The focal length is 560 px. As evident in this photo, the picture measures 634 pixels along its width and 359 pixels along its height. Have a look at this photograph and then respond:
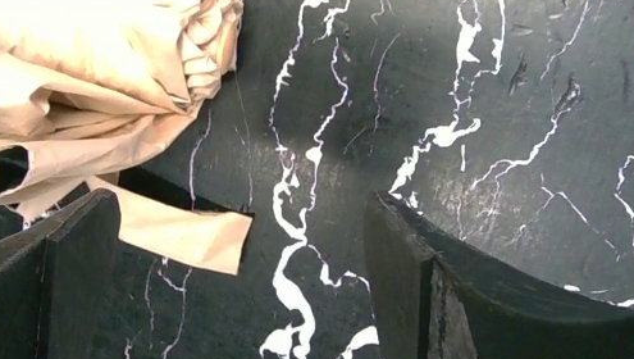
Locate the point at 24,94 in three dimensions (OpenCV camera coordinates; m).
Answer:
(-0.088, -0.026, 0.159)

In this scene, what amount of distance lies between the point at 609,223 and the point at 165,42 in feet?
0.64

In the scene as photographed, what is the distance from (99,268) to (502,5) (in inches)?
7.12

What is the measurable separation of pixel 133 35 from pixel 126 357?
0.18 m

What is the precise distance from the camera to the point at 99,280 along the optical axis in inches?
5.19

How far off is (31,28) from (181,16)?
0.06 meters

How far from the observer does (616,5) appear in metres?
0.22

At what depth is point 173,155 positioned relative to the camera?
0.848 feet

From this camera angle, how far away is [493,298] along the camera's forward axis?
77 millimetres

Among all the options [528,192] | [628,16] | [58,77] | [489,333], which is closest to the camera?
[489,333]

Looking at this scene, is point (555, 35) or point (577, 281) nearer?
point (555, 35)

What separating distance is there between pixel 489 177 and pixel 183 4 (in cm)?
14.5

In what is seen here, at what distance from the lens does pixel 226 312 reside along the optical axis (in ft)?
0.91

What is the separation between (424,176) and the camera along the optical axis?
0.811 ft

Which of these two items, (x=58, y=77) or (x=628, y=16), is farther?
(x=628, y=16)

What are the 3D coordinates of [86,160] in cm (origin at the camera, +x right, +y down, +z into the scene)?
(-7.9, -0.6, 18.3)

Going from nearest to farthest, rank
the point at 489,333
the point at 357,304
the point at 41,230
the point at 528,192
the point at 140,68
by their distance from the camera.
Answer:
the point at 489,333 → the point at 41,230 → the point at 140,68 → the point at 528,192 → the point at 357,304

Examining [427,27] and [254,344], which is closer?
[427,27]

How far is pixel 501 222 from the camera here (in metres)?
0.25

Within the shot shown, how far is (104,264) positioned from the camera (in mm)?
137

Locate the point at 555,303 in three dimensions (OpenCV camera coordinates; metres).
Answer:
(0.030, 0.015, 0.075)

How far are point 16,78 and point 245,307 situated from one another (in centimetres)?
15.9

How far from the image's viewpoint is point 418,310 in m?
0.10
